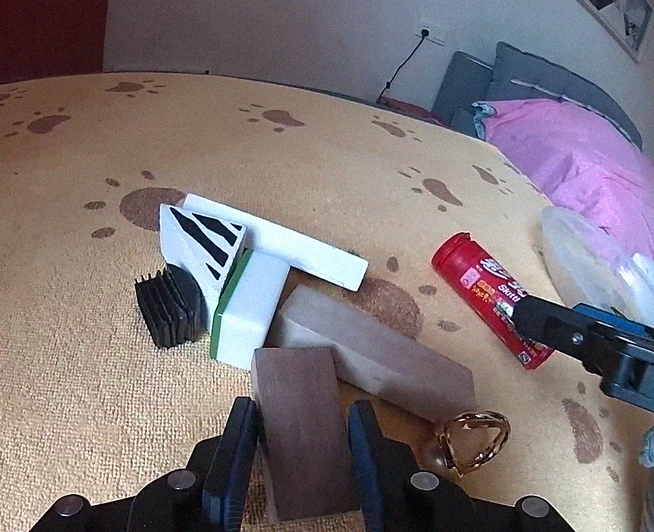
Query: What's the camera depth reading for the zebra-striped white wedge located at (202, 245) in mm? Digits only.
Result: 140
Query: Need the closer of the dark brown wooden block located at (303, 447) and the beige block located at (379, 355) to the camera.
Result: dark brown wooden block
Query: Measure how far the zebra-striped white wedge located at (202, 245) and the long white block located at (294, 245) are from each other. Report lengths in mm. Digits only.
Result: 41
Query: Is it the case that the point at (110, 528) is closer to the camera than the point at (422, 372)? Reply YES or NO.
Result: YES
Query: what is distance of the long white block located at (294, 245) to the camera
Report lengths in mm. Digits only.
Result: 164
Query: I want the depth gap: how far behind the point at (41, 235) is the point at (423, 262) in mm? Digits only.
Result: 79
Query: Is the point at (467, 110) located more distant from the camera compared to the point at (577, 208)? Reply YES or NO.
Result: YES
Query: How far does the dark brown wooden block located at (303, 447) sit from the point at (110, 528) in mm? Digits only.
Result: 62
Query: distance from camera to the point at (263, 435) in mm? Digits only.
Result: 105
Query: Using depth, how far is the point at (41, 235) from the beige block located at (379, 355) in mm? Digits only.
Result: 174
